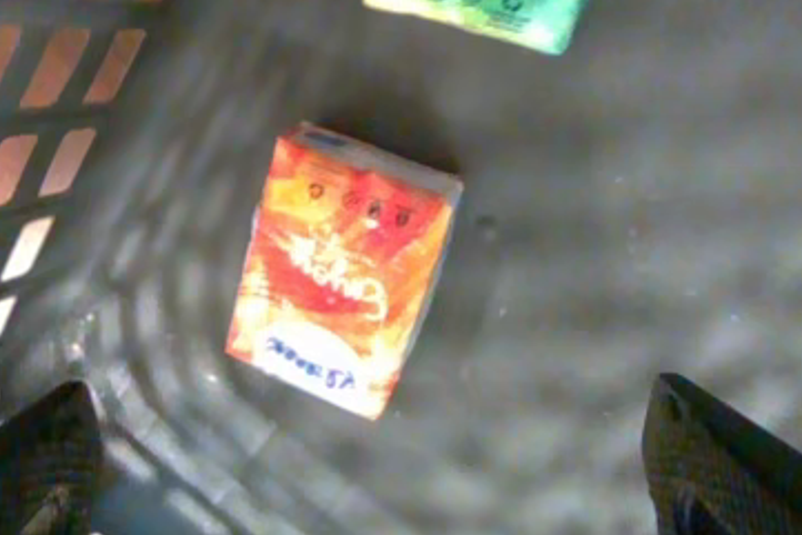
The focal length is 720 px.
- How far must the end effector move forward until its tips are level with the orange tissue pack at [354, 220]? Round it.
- 10 cm.
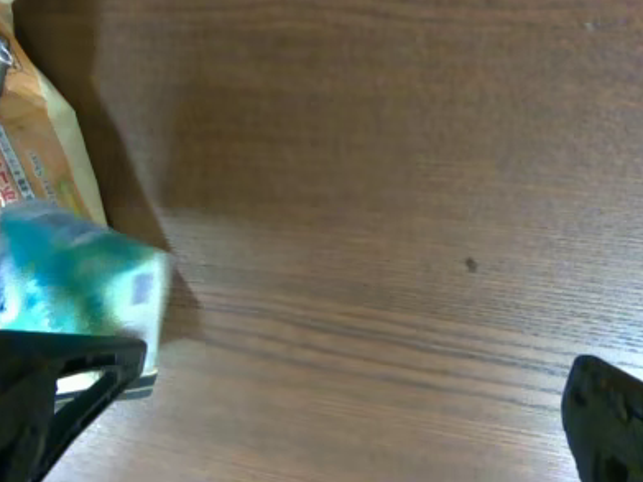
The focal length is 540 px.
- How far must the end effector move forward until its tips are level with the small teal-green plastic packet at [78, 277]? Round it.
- 10 cm.
